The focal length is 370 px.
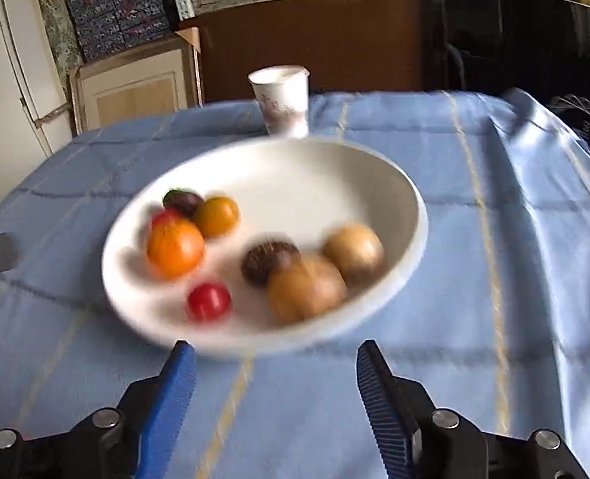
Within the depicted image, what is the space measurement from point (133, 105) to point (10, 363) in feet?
4.294

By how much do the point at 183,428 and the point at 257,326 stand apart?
0.080 m

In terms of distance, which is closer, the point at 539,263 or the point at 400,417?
the point at 400,417

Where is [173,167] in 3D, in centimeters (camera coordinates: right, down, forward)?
(-15.7, -9.5, 45.2)

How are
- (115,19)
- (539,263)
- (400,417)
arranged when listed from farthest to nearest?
(115,19) > (539,263) > (400,417)

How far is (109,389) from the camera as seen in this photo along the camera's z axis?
0.688ft

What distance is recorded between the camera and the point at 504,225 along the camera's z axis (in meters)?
0.280

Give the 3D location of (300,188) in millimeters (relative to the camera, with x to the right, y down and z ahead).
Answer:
(6, -49, 352)

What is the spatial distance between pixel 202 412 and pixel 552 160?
1.425 ft

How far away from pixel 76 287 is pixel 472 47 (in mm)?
1175

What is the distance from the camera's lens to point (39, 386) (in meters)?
0.213

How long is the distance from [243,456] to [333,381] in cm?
6.8

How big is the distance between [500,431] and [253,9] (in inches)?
52.40

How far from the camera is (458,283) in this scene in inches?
9.63

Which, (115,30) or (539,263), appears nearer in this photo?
(539,263)

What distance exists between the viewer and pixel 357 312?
195mm

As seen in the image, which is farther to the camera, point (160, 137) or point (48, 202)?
point (160, 137)

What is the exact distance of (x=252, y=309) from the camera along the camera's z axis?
0.243 m

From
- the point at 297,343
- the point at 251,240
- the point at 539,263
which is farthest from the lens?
the point at 251,240

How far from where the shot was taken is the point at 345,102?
20.21 inches

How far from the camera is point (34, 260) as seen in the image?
0.340 meters

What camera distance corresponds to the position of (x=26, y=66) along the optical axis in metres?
1.104

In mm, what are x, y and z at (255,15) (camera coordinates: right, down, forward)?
(-130, -791, 1104)
